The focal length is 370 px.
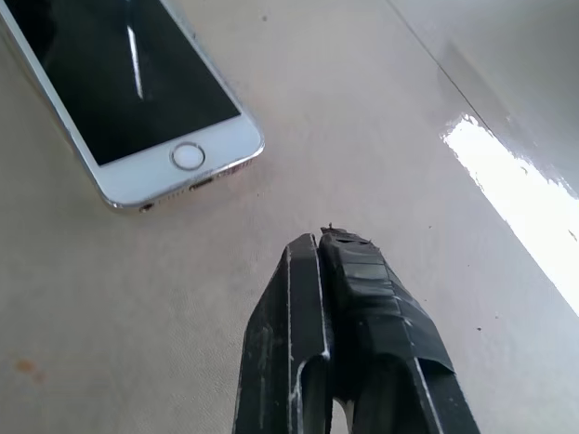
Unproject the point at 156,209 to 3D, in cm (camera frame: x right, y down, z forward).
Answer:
(-4.6, -0.3, 12.6)

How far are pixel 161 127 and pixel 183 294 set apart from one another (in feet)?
0.186

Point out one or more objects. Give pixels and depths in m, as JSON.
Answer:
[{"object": "home button", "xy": [187, 156], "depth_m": 0.123}]

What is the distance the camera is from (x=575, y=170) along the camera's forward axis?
0.204 meters

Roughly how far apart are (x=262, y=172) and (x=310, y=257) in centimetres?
7.3

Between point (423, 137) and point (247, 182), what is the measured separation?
0.312 ft

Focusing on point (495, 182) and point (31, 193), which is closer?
point (31, 193)

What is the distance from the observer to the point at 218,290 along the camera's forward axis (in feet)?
0.402

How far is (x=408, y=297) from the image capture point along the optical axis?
6.8 centimetres

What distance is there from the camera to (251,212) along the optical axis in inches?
5.39

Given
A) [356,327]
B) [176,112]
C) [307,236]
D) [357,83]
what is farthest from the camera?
[357,83]

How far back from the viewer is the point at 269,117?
0.509 ft

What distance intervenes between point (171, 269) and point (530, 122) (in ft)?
0.684

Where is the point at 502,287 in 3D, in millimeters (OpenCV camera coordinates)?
(92, 31, 160)

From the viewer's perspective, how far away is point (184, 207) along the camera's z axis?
130mm

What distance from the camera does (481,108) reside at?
0.201 m

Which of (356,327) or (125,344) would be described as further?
(125,344)

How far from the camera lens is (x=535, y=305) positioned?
16.2cm
